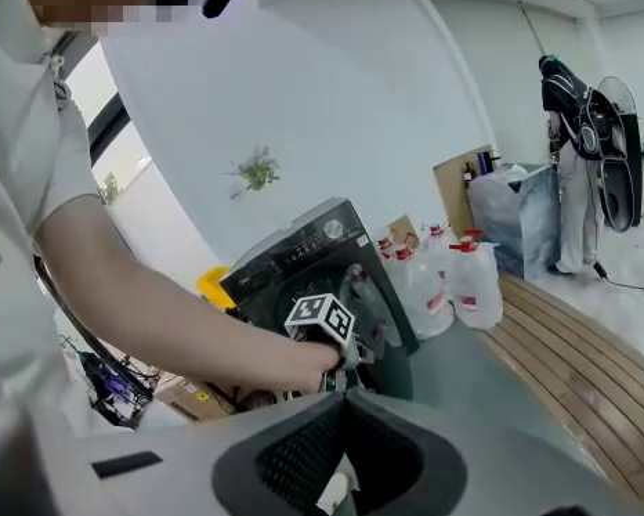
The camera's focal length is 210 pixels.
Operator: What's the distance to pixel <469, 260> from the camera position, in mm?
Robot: 861 millimeters.
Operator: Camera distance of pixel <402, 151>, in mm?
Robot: 1373 millimeters.
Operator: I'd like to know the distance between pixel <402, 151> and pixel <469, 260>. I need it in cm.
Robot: 93.0 centimeters.
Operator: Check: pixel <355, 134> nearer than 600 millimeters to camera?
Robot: No.
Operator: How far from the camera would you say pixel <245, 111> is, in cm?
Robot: 125.1 centimeters.
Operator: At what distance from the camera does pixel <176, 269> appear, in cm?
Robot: 173.8 centimeters.
